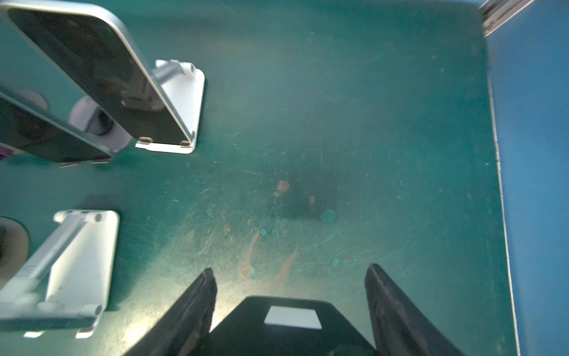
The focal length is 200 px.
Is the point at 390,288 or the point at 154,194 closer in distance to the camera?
the point at 390,288

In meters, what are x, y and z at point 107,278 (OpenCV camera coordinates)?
(-0.209, 0.126, 0.234)

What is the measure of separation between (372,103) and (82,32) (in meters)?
0.296

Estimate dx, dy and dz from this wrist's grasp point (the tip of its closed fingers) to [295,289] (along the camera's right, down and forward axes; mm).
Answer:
(12, 94, 150)

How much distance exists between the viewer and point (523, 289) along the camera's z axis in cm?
25.7

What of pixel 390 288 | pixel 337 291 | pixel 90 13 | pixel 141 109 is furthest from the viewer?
pixel 337 291

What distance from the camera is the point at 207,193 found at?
25.7 centimetres

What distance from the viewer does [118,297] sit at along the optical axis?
239mm

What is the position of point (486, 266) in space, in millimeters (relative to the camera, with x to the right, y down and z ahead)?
(257, 124, 257)

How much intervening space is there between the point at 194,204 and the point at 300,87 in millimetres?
204

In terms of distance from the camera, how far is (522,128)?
0.285 metres

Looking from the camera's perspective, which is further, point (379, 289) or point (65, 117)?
point (65, 117)

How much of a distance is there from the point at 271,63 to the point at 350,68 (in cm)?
11.3

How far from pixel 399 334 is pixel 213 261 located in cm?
22.8

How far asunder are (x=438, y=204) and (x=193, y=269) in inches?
12.76

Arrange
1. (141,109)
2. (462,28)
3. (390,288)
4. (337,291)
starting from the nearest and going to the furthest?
(390,288) → (141,109) → (337,291) → (462,28)

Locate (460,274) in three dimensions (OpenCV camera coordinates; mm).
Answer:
(222, 133, 254)

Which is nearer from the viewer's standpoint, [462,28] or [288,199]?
[288,199]

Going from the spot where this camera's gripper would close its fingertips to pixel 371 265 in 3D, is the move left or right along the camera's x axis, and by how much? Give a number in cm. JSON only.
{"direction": "right", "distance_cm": 4.0}

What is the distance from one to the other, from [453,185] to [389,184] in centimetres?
8.8

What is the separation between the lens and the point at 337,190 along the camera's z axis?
0.262m

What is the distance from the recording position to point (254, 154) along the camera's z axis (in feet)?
0.872

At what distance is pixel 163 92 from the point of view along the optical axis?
17.9 centimetres

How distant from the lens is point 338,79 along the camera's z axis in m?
0.285

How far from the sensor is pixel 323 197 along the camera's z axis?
0.260 m

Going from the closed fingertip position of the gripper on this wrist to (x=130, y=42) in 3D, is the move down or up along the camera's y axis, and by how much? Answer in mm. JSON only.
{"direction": "up", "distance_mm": 128}

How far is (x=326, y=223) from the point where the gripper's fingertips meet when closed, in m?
0.171
